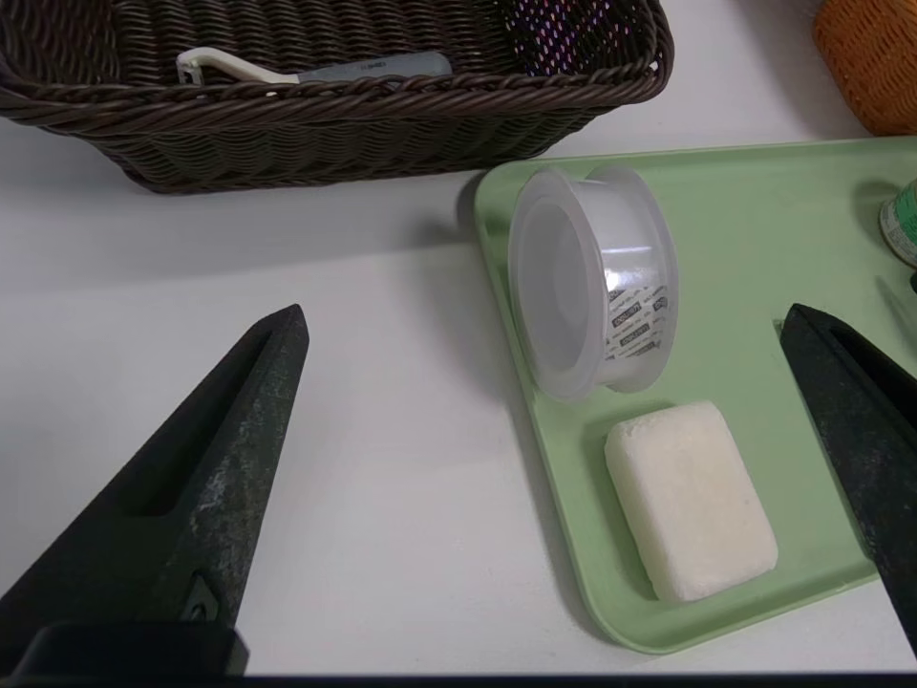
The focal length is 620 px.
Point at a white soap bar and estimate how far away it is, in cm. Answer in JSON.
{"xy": [696, 517], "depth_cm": 28.2}
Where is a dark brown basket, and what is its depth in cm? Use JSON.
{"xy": [63, 63], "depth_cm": 27.5}
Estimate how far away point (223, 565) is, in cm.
7.9
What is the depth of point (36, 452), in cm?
26.3
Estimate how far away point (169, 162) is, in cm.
28.1
